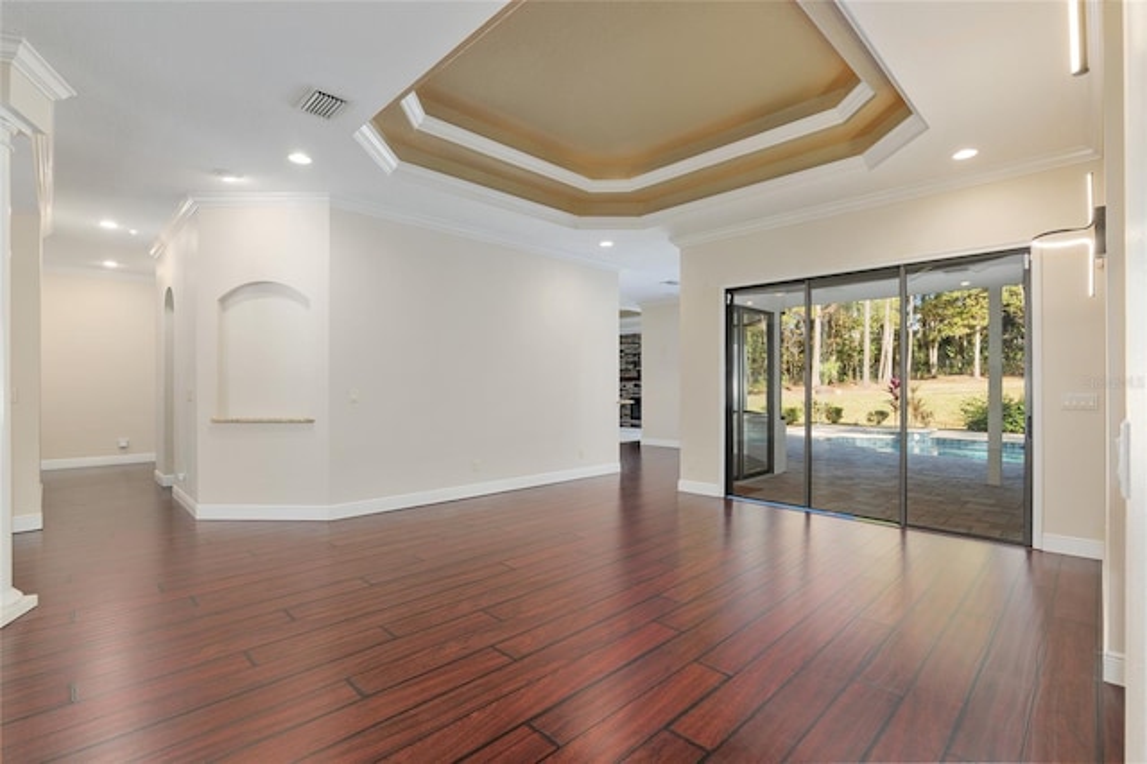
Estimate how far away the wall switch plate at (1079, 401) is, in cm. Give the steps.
Edges: (1061, 401), (1098, 401)
Actual size ≈ 28.3 cm
Apparent size = 1098 - 1061 = 37 px
Focal length ≈ 530 px
Depth = focal length × actual size / apparent size = 530 × 28.3 / 37 = 405.4 cm
